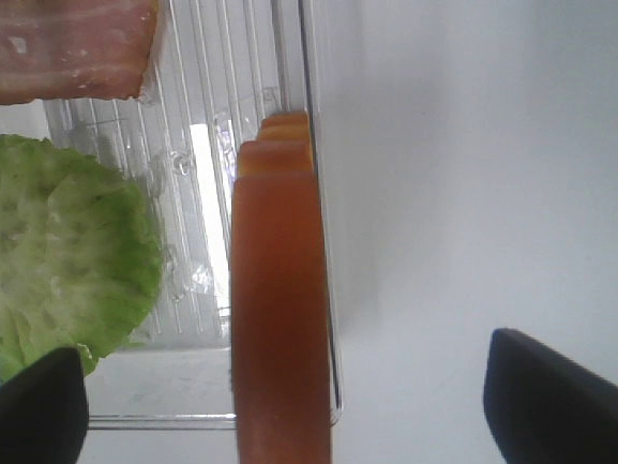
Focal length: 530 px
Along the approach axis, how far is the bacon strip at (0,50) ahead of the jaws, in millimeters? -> 128 millimeters
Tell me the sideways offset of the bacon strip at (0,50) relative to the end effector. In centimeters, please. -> 10.7 centimeters left
